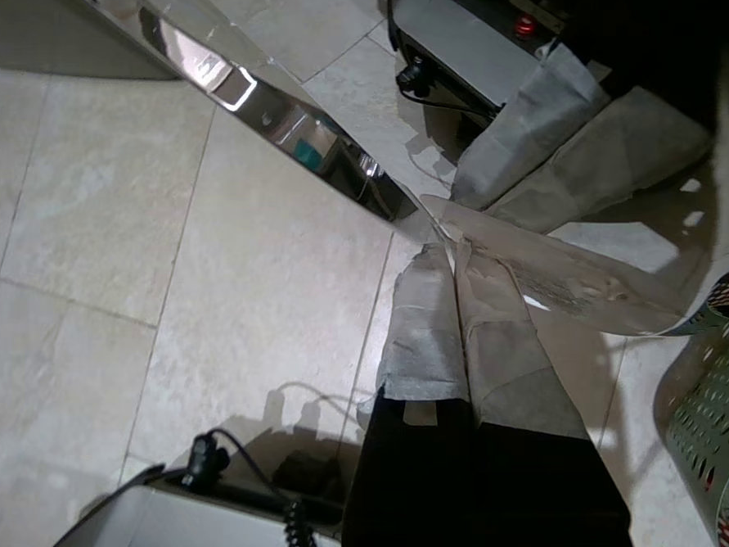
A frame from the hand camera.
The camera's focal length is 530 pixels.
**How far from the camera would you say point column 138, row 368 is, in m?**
The camera is 0.892 m from point column 138, row 368.

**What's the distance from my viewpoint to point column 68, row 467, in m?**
About 0.913 m.

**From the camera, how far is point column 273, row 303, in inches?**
Depth: 32.5 in.

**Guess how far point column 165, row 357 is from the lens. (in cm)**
Close to 87.8 cm.

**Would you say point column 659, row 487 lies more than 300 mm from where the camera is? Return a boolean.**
True

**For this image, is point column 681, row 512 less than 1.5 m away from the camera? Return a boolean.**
True

